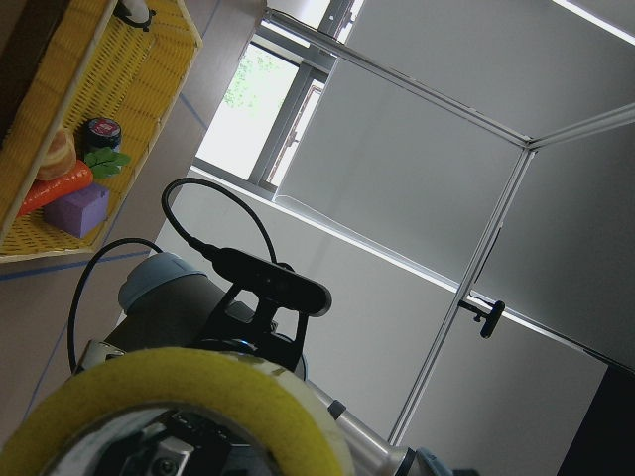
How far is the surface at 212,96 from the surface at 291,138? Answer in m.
1.64 metres.

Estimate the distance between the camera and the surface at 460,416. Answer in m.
2.66 metres.

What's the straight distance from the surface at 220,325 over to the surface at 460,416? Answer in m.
2.66 metres.

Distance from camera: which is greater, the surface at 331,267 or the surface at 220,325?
The surface at 331,267.

